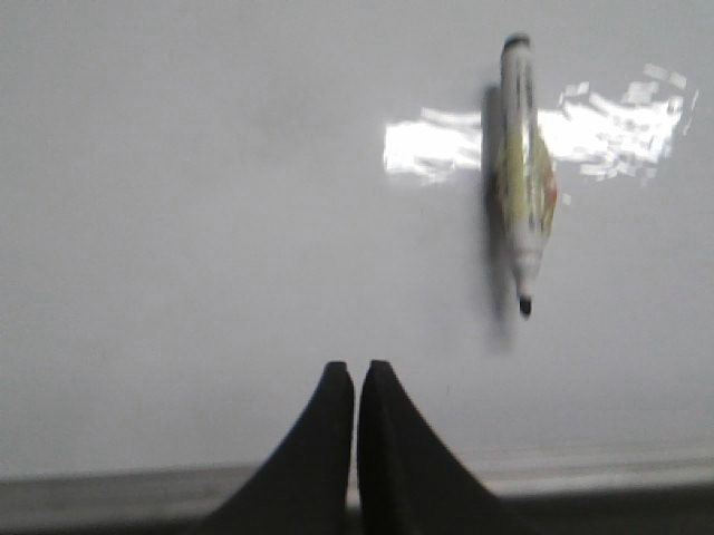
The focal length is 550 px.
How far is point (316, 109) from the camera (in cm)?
28.4
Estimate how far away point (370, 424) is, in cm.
9.1
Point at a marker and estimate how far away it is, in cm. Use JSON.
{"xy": [527, 178], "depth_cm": 24.7}
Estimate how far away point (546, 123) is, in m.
0.283
